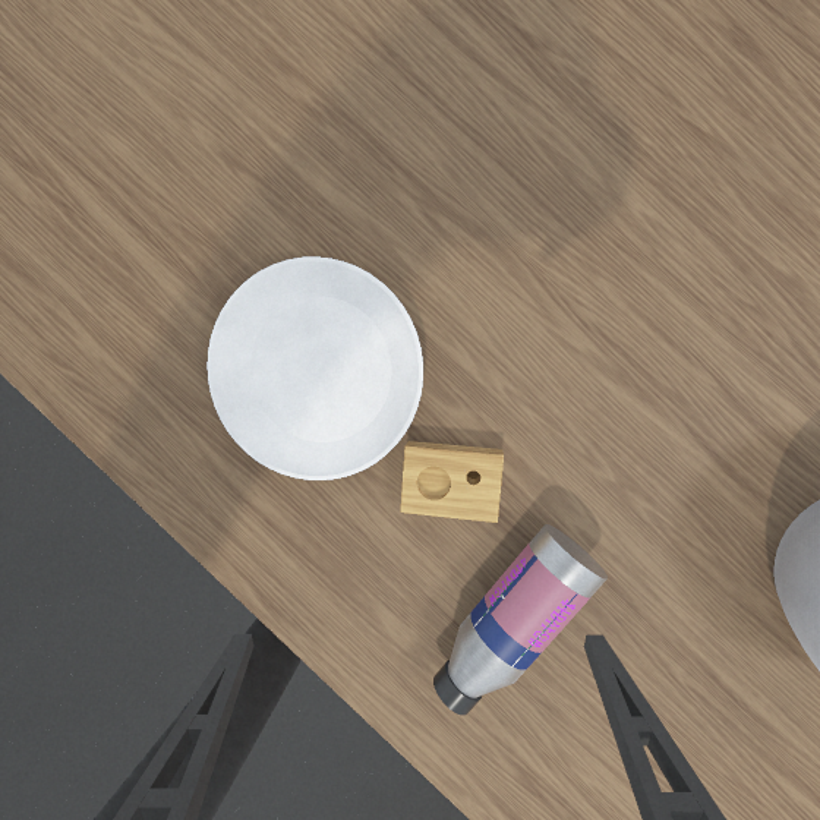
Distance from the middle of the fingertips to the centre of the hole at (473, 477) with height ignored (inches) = 0.6
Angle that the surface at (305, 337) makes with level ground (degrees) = 0
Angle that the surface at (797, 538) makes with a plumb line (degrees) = 17
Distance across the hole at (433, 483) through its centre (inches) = 0.9
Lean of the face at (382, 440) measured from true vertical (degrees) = 51
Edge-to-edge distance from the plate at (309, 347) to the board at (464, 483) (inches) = 0.2
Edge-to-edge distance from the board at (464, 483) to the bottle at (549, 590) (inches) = 0.9
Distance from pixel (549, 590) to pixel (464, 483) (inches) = 3.1
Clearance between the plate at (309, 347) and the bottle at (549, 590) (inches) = 4.1
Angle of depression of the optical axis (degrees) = 80
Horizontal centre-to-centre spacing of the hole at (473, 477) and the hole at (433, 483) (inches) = 1.0
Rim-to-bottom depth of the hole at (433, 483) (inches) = 0.3
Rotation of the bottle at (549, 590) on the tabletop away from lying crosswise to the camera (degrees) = 54
